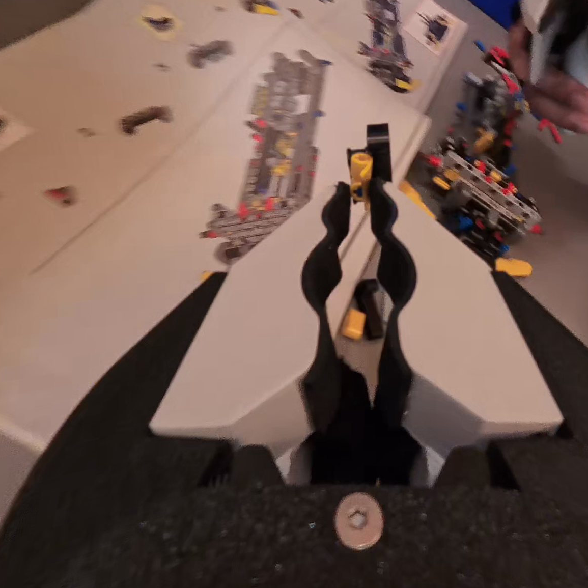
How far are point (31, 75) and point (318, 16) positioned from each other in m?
0.220

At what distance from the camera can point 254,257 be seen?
103 millimetres

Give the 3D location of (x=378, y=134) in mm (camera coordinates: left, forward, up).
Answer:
(-29, 130, 55)

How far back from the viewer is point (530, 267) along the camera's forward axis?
0.945 feet

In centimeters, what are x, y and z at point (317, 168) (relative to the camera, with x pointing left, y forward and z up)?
(-1.6, 23.5, 7.6)

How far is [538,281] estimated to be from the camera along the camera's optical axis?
0.974ft

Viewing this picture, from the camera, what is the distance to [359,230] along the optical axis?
0.775 feet

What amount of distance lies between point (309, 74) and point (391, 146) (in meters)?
0.068

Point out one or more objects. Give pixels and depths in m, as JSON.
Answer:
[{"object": "part-built grey chassis", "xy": [484, 175], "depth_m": 0.269}, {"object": "open instruction booklet", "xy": [114, 127], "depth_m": 0.213}]

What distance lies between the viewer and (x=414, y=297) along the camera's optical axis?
87mm

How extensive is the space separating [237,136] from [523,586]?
0.226 meters

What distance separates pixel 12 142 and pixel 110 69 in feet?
0.202

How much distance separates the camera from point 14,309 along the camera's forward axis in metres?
0.175

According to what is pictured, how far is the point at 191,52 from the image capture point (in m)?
0.228

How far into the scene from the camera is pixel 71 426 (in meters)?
0.075
